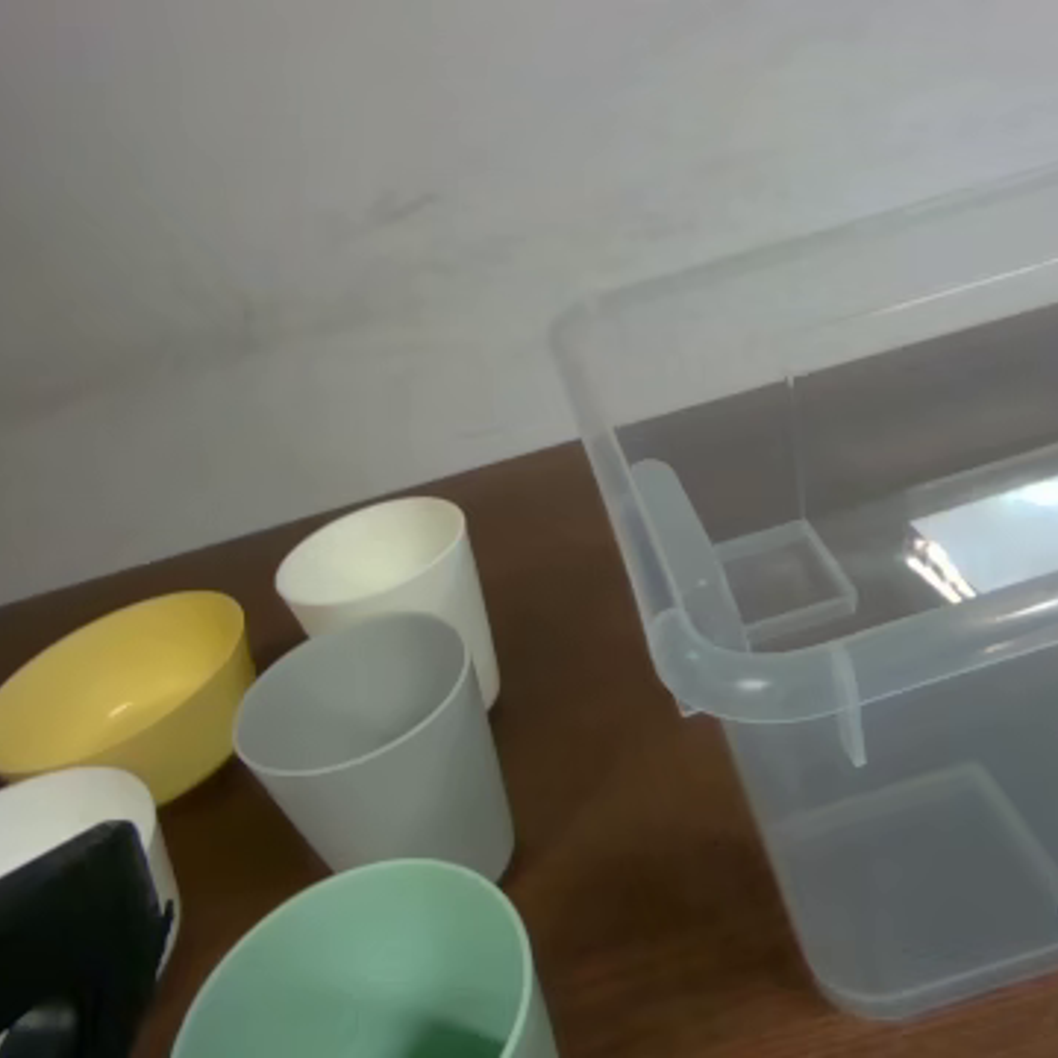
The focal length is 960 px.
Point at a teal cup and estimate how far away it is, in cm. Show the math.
Pixel: (380, 971)
Edge pixels: (224, 959), (530, 959)
Apparent size = 530 - 224 = 306 px
Actual size ~ 7.0 cm
Distance from the camera = focal length * actual size / apparent size = 960 * 7.0 / 306 = 22.0 cm
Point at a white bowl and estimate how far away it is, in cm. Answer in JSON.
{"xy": [27, 818], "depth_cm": 35.6}
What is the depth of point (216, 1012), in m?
0.205
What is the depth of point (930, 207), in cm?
39.4
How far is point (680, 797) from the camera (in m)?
0.338
